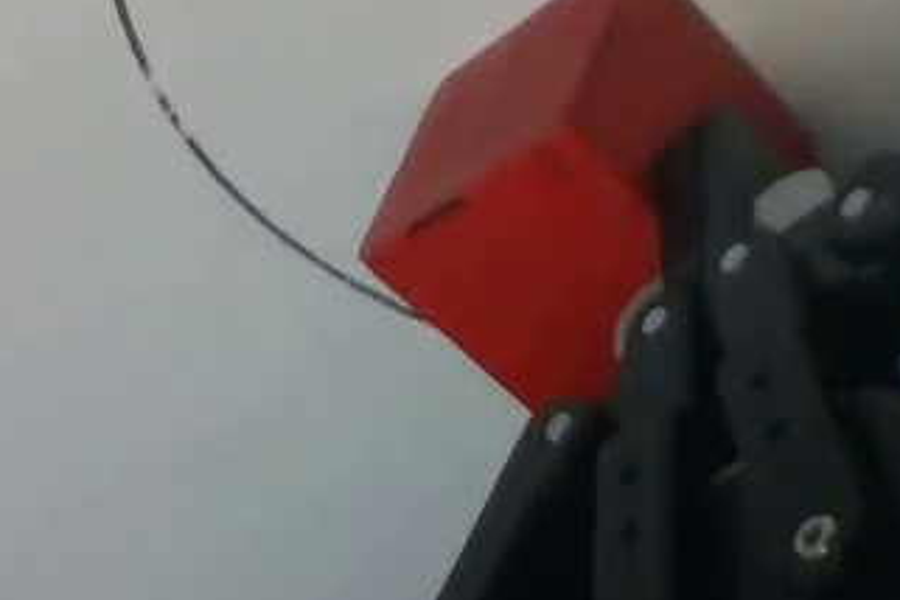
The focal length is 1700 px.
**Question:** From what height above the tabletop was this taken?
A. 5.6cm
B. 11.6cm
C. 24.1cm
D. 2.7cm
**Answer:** C

